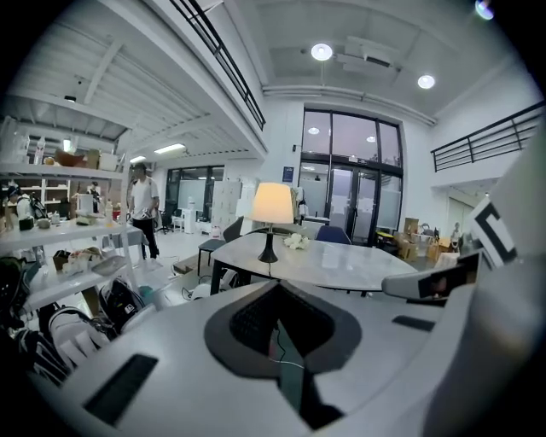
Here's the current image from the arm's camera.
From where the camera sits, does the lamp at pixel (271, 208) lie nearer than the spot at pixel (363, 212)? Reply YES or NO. YES
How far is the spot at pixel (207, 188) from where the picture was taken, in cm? 434.6 cm
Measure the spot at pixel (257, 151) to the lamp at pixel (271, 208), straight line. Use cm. 309.9 cm
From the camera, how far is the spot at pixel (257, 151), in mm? 3112 mm
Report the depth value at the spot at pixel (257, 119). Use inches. 122.8 in
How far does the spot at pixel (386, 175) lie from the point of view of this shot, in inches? 129.2 in
